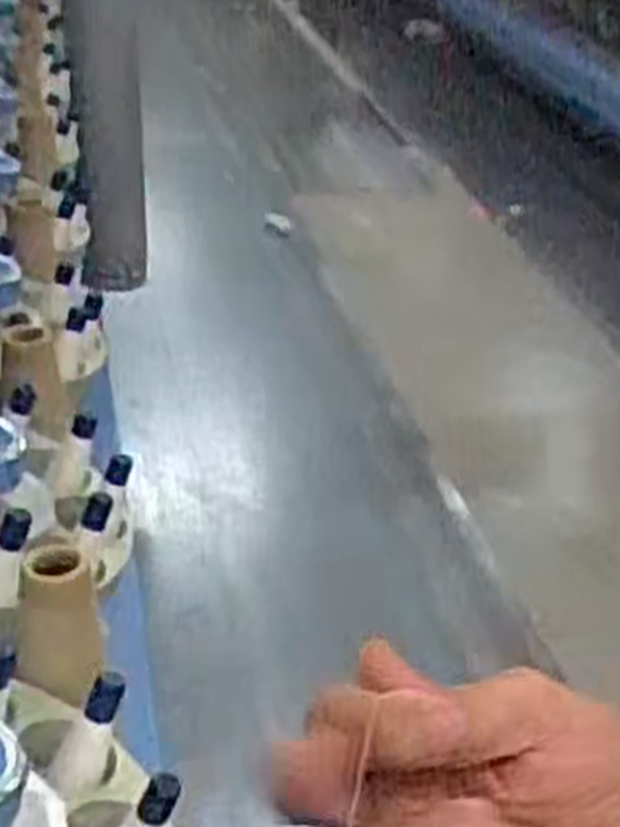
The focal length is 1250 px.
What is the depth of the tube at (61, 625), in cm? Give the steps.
Edges: (65, 543), (65, 702)
True size ≈ 9.6 cm
Size in the image = 702 - 543 = 159 px
Distance = focal length × true size / size in the image = 1250 × 9.6 / 159 = 75.5 cm
